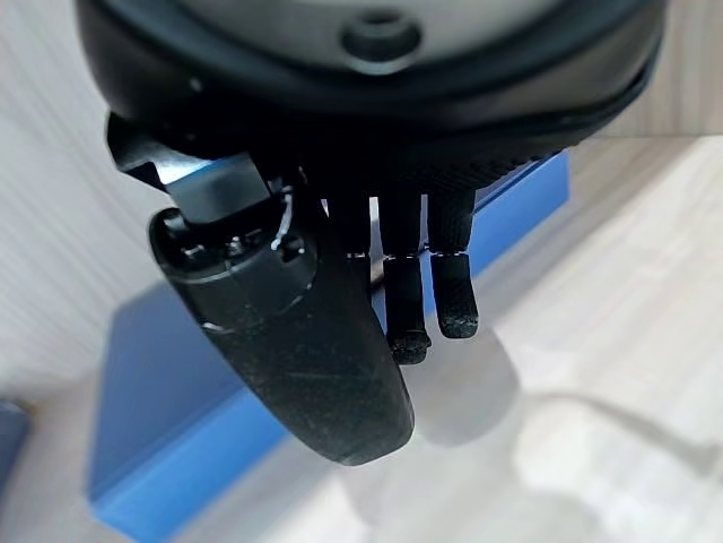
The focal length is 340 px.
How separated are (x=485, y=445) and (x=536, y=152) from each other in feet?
0.471

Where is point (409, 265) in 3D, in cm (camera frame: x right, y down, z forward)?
(2.1, -0.8, 15.1)

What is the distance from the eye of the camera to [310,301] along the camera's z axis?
63mm

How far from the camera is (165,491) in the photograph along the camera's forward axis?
0.594 feet

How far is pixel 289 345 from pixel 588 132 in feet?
0.217

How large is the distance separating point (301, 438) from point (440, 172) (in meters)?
0.070

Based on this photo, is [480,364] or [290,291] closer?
[290,291]

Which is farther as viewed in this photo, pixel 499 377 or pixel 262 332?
pixel 499 377

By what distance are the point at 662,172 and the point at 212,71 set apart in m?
0.341

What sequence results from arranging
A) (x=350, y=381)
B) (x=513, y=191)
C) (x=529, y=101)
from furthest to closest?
(x=513, y=191) > (x=350, y=381) > (x=529, y=101)

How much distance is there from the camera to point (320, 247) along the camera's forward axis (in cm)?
6.3

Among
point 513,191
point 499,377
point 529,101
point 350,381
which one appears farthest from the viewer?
point 513,191

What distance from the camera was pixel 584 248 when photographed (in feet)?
0.780

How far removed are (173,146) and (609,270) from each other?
0.796 ft

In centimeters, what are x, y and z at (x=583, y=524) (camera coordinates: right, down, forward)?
(8.1, 8.8, 12.5)

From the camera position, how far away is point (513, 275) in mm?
244

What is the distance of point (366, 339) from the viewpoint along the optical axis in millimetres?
75

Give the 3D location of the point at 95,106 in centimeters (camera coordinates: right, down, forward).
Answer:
(-21.8, -14.4, 28.2)

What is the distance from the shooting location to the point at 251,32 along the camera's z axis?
4.1cm

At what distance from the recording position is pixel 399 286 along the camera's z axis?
0.147 meters

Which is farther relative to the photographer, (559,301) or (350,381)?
(559,301)

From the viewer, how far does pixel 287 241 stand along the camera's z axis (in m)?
0.057
